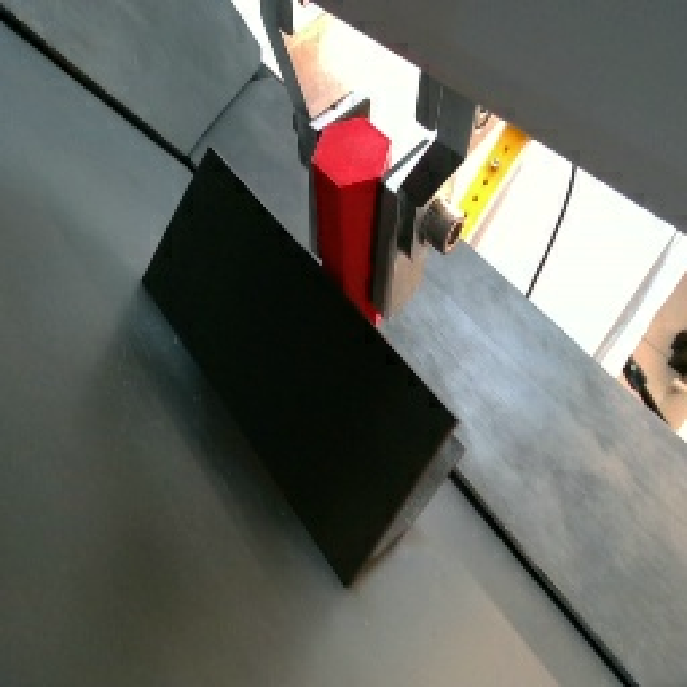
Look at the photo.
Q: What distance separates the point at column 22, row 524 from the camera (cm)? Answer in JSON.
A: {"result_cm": 6.6}
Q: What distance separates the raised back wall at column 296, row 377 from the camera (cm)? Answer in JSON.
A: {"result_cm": 13.5}
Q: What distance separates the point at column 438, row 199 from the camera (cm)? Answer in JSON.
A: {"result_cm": 10.7}
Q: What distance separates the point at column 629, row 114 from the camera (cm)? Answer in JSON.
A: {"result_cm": 5.4}
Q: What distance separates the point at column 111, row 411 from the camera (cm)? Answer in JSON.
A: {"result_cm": 10.0}
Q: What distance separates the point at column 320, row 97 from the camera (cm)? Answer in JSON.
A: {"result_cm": 12.2}
